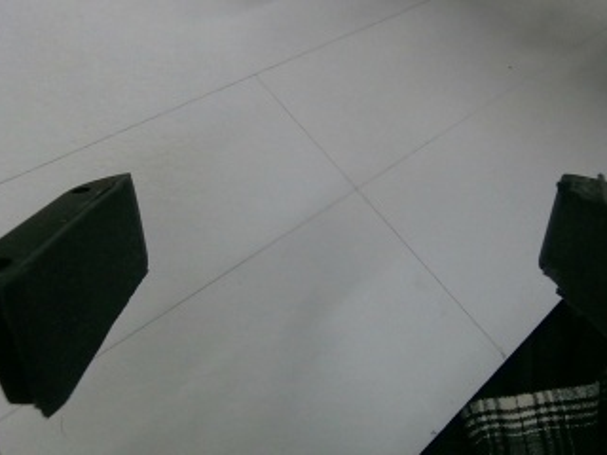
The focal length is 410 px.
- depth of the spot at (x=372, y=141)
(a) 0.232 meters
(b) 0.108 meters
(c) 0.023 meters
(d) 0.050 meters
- a
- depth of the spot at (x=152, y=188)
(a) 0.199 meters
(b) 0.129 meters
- a
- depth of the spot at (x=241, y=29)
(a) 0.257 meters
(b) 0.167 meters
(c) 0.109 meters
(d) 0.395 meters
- a
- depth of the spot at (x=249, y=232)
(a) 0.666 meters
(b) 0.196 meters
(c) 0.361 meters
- b
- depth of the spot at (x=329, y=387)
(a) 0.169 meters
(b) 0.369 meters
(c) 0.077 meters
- a
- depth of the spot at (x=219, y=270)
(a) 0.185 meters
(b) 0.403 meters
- a
